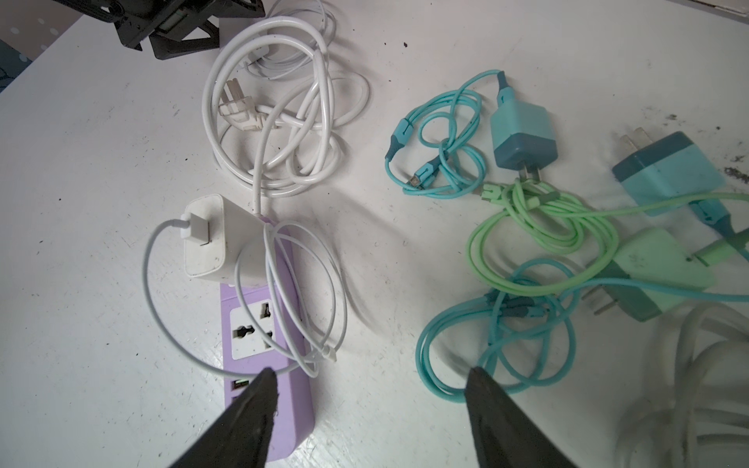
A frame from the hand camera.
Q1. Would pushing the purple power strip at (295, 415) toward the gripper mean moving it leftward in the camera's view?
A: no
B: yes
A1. A: no

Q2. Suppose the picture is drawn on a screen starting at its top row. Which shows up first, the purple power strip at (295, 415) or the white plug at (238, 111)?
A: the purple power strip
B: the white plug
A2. B: the white plug

